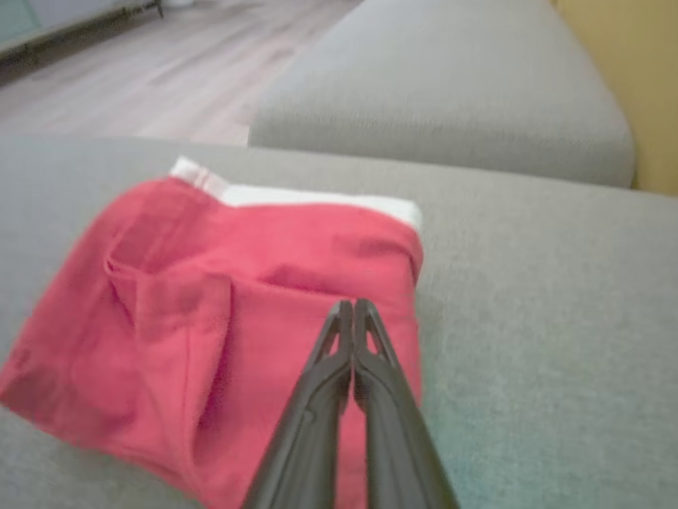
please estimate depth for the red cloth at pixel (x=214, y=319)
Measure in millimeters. about 133 millimeters
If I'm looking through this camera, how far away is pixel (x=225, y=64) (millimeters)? about 1817 millimeters
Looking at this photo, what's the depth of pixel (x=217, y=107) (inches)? about 55.9 inches
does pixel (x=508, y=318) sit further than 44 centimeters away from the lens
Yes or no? no
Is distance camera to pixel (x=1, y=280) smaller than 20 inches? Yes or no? yes
